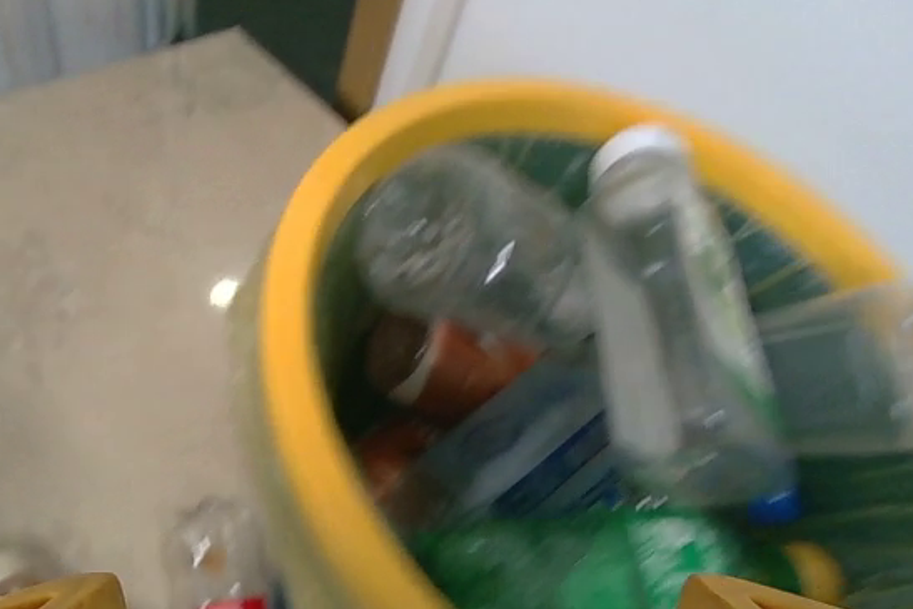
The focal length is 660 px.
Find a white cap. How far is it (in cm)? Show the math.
Location: (643, 137)
Edge pixels: (591, 160), (679, 135)
Span in pixels = √((679 - 591)² + (160 - 135)²) = 91 px
True span ≈ 3.8 cm
Depth = focal length × true span / span in pixels = 660 × 3.8 / 91 = 27.6 cm
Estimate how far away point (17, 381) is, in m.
0.46
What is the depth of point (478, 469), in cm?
27.0
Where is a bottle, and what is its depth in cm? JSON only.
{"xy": [695, 421], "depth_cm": 22.2}
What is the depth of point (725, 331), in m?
0.24
